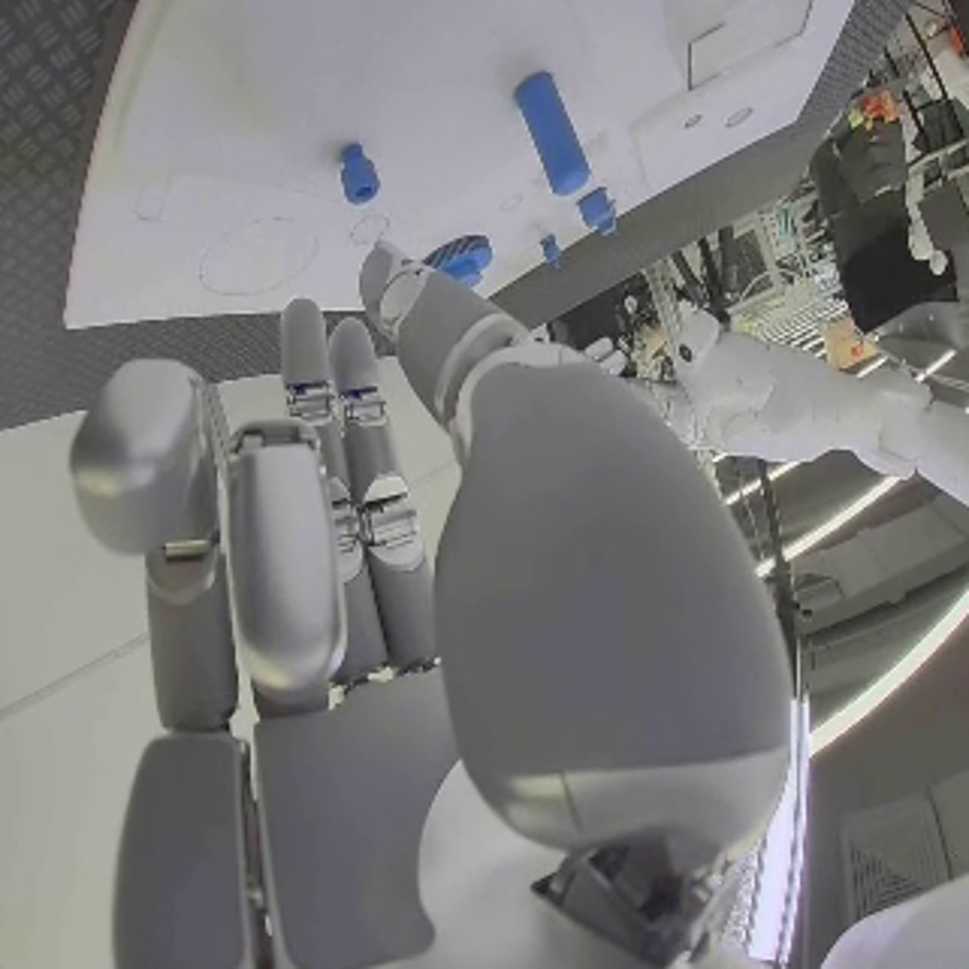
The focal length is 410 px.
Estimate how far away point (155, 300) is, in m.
0.175
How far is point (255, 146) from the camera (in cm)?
12.4
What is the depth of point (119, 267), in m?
0.138
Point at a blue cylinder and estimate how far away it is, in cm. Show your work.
Position in the image: (538, 104)
Edge pixels: (529, 76), (575, 188)
Apparent span = √((575 − 529)² + (188 − 76)²) = 121 px
True span ≈ 4.3 cm
Distance = focal length × true span / apparent span = 410 × 4.3 / 121 = 14.6 cm
